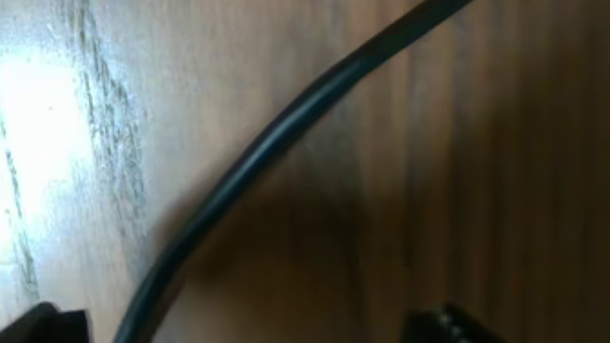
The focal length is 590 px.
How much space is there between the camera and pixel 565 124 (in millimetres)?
118

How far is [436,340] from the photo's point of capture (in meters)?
0.09

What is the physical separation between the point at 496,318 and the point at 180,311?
0.06 meters

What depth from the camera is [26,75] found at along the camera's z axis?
10.7 centimetres

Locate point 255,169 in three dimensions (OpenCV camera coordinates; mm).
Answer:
(-10, 0, 114)

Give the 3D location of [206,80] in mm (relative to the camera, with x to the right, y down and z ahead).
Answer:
(-19, -17, 110)

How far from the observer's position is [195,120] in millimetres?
112

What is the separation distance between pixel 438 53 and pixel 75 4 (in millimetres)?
69

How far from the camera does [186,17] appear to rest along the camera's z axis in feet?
0.35

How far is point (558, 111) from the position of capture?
0.12 meters

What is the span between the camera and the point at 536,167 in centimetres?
12.0

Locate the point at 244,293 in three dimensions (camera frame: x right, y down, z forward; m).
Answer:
(-0.013, 0.024, 0.120)

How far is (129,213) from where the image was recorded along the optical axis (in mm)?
115

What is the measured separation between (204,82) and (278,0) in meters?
0.02

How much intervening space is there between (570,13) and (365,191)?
0.167 feet

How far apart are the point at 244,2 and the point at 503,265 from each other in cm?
7.3

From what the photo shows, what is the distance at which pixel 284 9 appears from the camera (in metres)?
0.11
